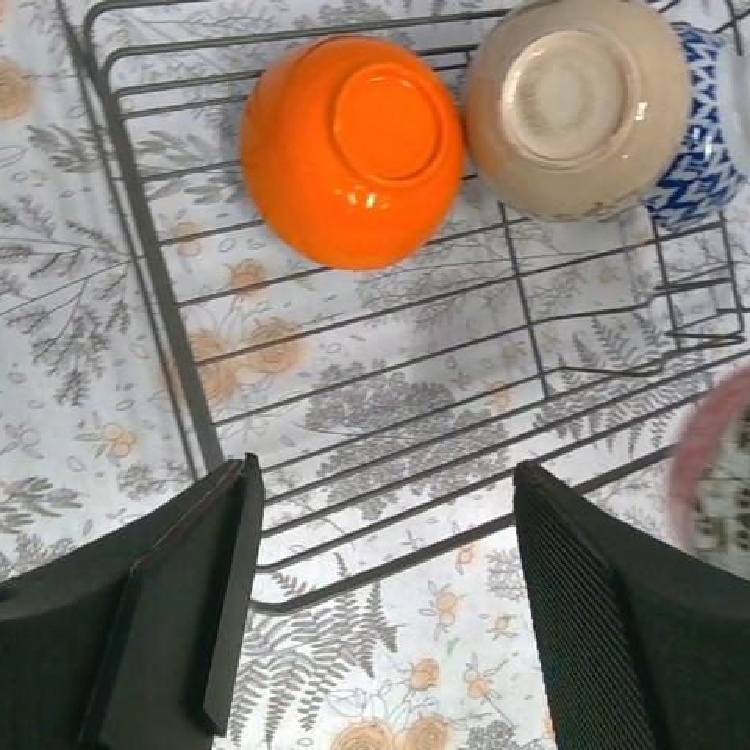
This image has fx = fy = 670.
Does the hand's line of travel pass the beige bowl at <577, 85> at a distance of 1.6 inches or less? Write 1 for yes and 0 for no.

0

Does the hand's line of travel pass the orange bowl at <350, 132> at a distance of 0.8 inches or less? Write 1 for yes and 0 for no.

0

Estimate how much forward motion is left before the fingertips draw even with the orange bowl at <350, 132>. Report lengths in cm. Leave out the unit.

19.2

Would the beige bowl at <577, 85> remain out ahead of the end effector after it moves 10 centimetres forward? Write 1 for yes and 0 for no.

1

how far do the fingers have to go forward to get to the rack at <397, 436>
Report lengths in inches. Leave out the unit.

5.7

